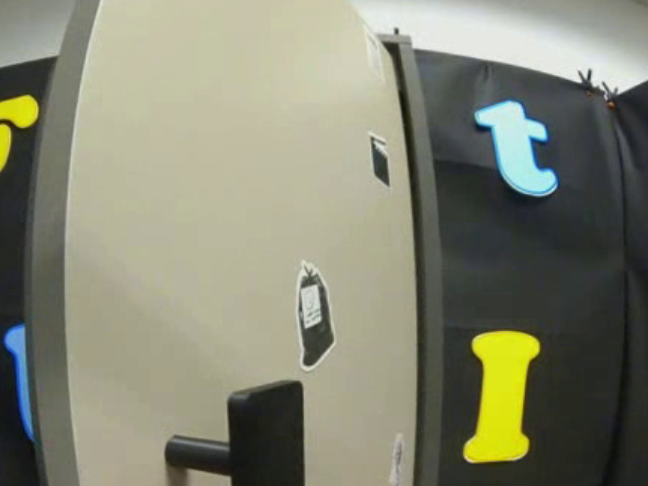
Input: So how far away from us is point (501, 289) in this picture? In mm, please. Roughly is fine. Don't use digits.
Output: nine hundred fifty-six millimetres
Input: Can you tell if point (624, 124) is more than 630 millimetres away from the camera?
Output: yep
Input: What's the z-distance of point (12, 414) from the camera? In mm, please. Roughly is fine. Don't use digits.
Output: six hundred ninety-nine millimetres
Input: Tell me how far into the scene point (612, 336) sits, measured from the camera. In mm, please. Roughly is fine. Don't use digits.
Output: nine hundred fifty-six millimetres
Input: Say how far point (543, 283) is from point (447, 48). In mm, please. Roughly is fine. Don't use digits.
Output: six hundred eighty millimetres
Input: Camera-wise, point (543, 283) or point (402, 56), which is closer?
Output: point (402, 56)
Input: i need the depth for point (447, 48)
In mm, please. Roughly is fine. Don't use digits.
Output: one thousand one hundred eighteen millimetres
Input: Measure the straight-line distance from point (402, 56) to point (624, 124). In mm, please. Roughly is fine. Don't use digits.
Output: nine hundred sixty-nine millimetres
